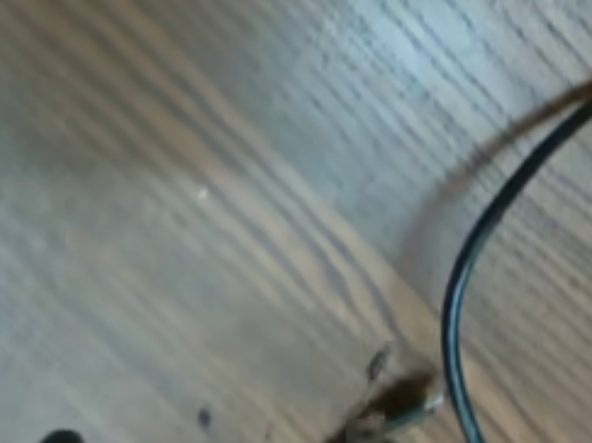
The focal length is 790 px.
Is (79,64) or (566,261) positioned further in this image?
(566,261)

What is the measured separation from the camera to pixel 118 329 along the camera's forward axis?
9.18 inches

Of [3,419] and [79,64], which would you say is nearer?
[79,64]

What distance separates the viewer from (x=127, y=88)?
8.13 inches

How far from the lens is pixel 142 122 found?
0.210m

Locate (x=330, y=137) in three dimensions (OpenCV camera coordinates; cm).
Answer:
(0.9, -2.3, 21.8)

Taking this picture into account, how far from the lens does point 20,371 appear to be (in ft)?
0.773

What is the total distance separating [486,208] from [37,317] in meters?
0.134

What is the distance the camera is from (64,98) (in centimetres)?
20.6

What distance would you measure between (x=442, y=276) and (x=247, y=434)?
3.11 inches

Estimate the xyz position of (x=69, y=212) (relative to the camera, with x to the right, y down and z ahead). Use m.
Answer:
(-0.064, -0.002, 0.218)

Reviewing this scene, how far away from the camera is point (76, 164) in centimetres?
21.2

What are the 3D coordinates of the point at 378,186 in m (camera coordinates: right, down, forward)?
(0.023, -0.010, 0.225)

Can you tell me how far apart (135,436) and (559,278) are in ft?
0.455

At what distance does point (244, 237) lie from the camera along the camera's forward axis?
0.226 meters

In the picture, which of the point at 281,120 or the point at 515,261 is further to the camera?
the point at 515,261

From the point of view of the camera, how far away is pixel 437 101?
21.7cm

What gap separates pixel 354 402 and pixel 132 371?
0.229 ft

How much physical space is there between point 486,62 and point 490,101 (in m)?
0.011

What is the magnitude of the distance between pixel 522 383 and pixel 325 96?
0.113 m

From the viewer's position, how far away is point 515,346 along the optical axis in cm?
25.0
